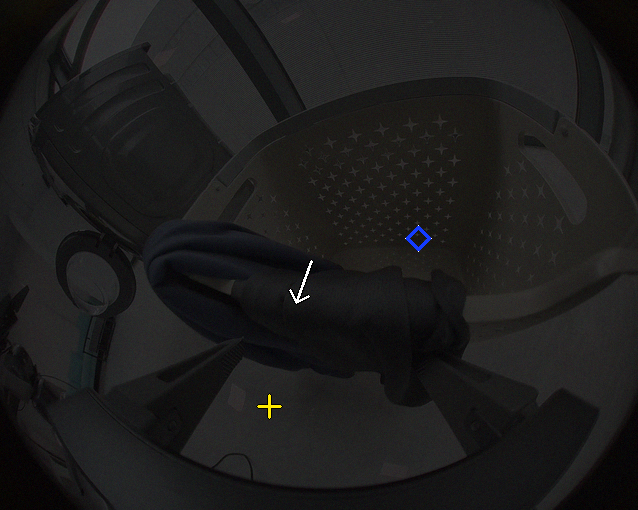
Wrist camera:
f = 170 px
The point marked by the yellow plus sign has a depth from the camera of 0.329 meters.
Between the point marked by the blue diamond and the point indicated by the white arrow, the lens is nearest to the point indicated by the white arrow.
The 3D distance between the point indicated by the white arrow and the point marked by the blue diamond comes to 0.376 meters.
